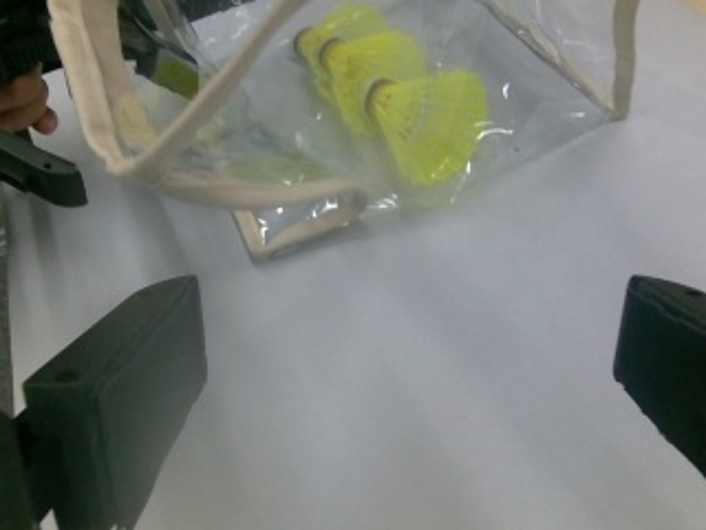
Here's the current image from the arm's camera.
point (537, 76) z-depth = 12.7 inches.
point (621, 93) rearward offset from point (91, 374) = 8.4 inches.
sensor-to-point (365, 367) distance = 9.1 inches.
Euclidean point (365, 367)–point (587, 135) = 7.8 inches.
